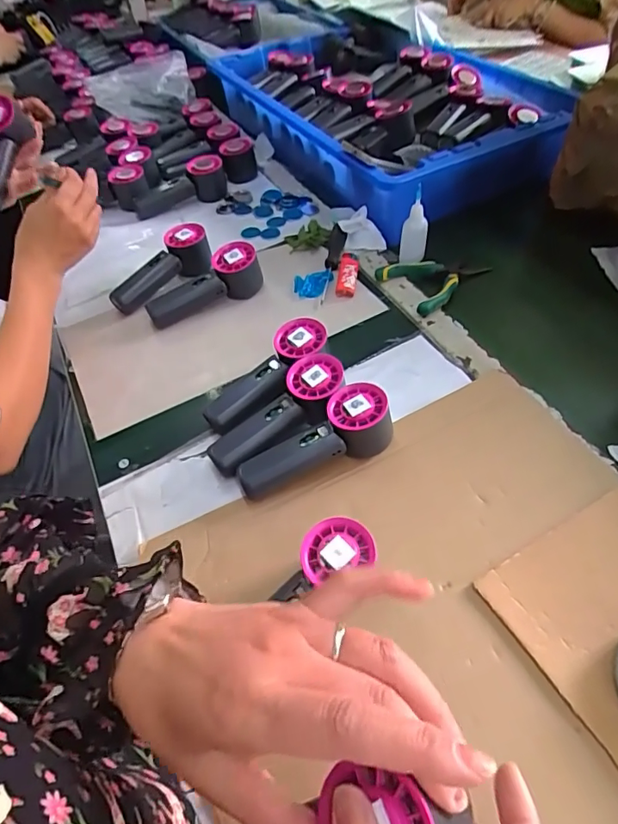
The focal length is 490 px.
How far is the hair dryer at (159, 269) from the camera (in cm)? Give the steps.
Edges: (109, 295), (208, 242)
Physical span across the line of sight ≈ 15.3 cm
Span in the image = √((208 - 109)² + (295 - 242)²) = 112 px
Depth = focal length · physical span / span in the image = 490 · 15.3 / 112 = 66.9 cm
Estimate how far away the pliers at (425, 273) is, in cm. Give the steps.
Edges: (374, 272), (491, 271)
Physical span across the line of sight ≈ 15.2 cm
Span in the image = √((491 - 374)² + (272 - 271)²) = 117 px
Depth = focal length · physical span / span in the image = 490 · 15.2 / 117 = 63.7 cm
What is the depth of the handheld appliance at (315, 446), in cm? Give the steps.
Edges: (237, 471), (391, 413)
Physical span across the line of sight ≈ 15.7 cm
Span in the image = √((391 - 237)² + (471 - 413)²) = 165 px
Depth = focal length · physical span / span in the image = 490 · 15.7 / 165 = 46.6 cm
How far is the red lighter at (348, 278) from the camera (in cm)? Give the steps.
Edges: (350, 254), (344, 297)
Physical span across the line of sight ≈ 5.9 cm
Span in the image = √((350 - 344)² + (297 - 254)²) = 43 px
Depth = focal length · physical span / span in the image = 490 · 5.9 / 43 = 67.2 cm
